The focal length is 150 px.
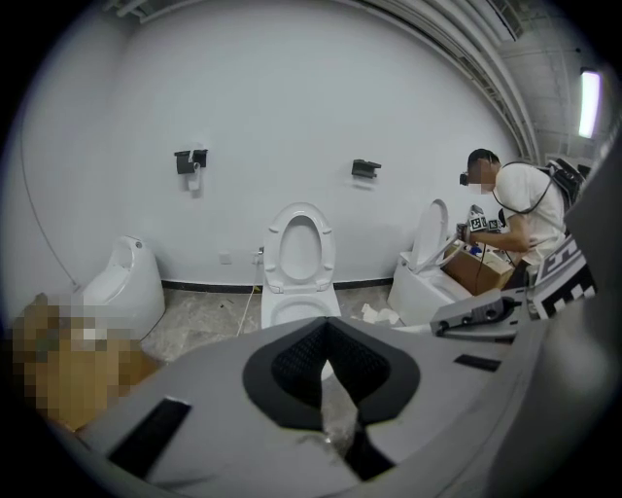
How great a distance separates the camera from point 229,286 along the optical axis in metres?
1.070

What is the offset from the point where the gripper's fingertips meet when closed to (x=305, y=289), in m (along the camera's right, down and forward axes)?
(-0.092, 0.175, 0.617)

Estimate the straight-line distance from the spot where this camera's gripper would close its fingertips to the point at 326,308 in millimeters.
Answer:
636

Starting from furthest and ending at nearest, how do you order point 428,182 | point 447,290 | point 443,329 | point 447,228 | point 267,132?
point 428,182
point 447,228
point 447,290
point 267,132
point 443,329

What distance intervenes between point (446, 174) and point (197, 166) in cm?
198.2

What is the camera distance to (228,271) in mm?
1029

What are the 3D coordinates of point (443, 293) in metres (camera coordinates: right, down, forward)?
(0.843, 0.338, 0.818)

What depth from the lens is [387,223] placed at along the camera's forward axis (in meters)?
1.159

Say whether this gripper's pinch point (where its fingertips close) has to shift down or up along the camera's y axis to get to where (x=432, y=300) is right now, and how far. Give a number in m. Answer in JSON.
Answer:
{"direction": "down", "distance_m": 0.301}

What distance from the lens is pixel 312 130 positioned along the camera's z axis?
2.484 ft

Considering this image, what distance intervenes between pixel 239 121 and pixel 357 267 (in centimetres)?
139.3

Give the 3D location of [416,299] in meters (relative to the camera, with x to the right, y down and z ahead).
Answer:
(0.671, 0.388, 0.904)

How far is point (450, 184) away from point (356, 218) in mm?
1115

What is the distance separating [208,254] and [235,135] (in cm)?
83.5

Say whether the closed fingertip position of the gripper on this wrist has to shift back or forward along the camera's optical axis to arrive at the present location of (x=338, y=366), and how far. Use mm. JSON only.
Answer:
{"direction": "back", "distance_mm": 24}

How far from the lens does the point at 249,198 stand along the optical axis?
33.61 inches

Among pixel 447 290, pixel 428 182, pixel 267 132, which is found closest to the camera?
pixel 267 132

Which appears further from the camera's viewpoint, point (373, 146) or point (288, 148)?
point (373, 146)

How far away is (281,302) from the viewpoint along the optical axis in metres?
0.667

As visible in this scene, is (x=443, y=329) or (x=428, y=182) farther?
(x=428, y=182)

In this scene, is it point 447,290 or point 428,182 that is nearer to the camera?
point 447,290

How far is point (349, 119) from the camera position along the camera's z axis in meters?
0.760

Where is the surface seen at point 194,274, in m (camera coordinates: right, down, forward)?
(-1.045, 0.246, 0.967)

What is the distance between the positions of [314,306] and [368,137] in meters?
1.120

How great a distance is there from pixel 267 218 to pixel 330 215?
1.433 ft

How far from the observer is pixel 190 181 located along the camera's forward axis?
2.189 ft

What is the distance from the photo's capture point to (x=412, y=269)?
95.6 cm
